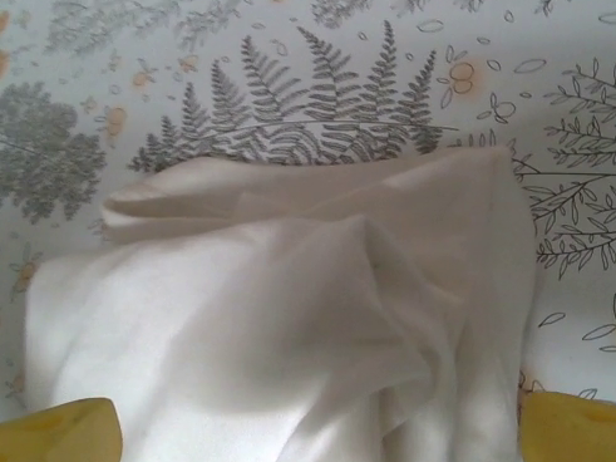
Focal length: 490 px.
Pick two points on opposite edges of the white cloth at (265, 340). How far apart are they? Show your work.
Physical size ≈ 17.1 cm
Edges: (26, 340), (521, 340)
Apparent size = 521 - 26 = 495 px
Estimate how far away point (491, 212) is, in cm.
16.8
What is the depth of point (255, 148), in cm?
22.2
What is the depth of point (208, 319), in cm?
14.8
